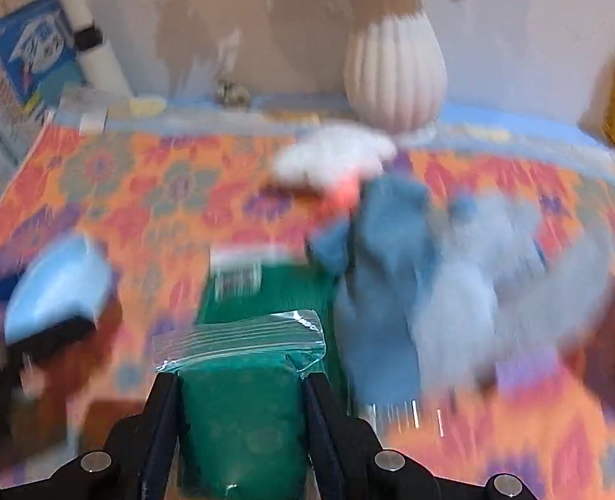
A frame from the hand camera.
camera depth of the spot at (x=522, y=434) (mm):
169
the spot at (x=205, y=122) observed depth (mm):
412
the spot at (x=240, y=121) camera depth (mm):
406
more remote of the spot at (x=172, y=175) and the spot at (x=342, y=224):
spot at (x=172, y=175)
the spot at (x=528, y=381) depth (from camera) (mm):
188
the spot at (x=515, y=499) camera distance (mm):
61
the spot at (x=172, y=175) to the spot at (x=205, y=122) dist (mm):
95
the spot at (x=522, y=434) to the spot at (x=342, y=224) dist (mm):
149
